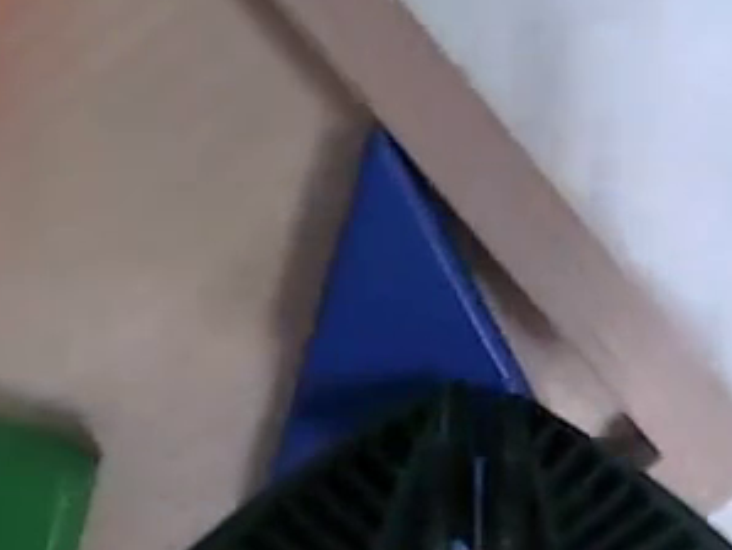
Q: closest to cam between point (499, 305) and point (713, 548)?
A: point (713, 548)
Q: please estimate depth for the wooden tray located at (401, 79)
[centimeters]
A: 12 cm
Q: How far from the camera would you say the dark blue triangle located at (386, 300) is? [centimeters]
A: 12 cm
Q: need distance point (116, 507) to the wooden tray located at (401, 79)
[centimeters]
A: 6 cm
